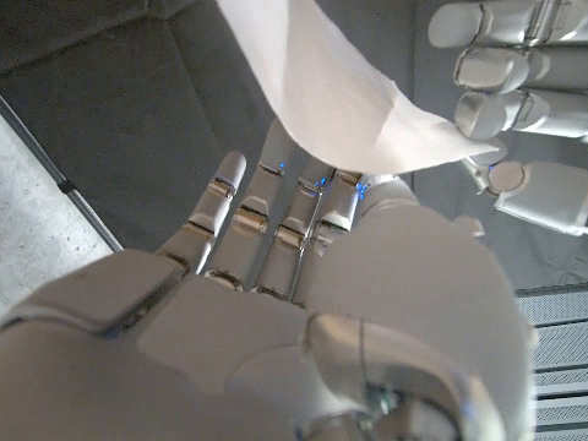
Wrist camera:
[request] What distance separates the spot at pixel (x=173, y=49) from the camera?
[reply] About 18.8 inches.
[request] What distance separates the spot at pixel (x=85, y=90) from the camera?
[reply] About 20.4 inches.
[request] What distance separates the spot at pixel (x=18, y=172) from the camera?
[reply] About 23.7 inches.
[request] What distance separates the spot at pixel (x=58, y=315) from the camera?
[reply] About 2.0 inches.
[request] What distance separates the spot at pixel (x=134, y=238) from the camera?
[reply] About 28.1 inches.
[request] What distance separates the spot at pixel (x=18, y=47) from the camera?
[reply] About 19.0 inches.
